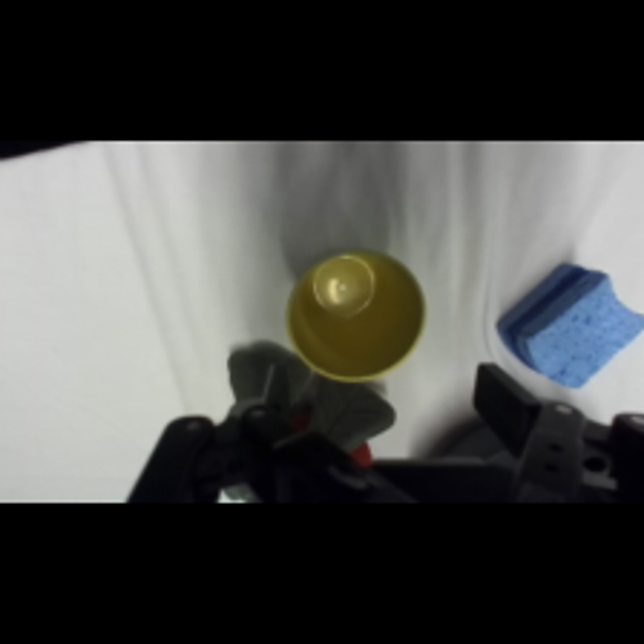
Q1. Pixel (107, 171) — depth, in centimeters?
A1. 24.2 centimeters, roughly.

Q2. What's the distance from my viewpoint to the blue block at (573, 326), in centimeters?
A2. The blue block at (573, 326) sits about 24.1 centimeters away.

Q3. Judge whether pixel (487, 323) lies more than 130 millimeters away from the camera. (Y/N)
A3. Y

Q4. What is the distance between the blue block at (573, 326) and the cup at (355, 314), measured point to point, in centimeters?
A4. About 15.1 centimeters.

